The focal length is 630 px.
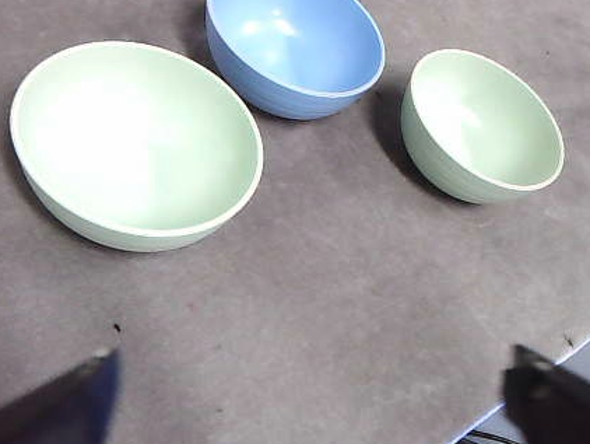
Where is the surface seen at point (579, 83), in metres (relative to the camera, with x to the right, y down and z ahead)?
(0.305, -0.148, 0.678)

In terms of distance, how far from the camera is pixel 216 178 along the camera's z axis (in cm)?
40.1

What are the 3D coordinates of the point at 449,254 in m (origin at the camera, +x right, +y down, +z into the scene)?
(0.116, 0.024, 0.473)

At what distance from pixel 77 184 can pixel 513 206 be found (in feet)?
1.141

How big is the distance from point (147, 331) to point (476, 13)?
0.509m

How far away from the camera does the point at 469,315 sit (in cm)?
44.6

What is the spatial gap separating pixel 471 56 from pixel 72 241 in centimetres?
36.6

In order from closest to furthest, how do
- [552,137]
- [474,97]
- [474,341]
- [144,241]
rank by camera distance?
[144,241], [474,341], [552,137], [474,97]

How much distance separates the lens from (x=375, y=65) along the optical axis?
47.7cm

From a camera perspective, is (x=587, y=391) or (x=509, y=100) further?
(x=509, y=100)

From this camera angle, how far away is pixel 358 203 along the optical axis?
0.469m

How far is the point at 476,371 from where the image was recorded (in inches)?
16.54

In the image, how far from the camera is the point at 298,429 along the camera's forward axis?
1.164ft

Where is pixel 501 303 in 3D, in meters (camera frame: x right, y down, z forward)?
(0.152, 0.060, 0.464)

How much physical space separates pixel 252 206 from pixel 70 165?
0.117 m

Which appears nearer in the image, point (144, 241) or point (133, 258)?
point (144, 241)

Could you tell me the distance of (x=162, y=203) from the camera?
395mm

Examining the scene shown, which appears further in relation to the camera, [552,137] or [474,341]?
[552,137]

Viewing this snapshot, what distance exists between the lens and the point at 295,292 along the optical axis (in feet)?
1.331

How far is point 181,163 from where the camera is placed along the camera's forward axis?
413 mm

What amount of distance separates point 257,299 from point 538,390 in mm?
285

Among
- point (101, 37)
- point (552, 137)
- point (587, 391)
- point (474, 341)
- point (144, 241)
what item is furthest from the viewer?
point (552, 137)

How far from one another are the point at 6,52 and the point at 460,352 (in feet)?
1.186
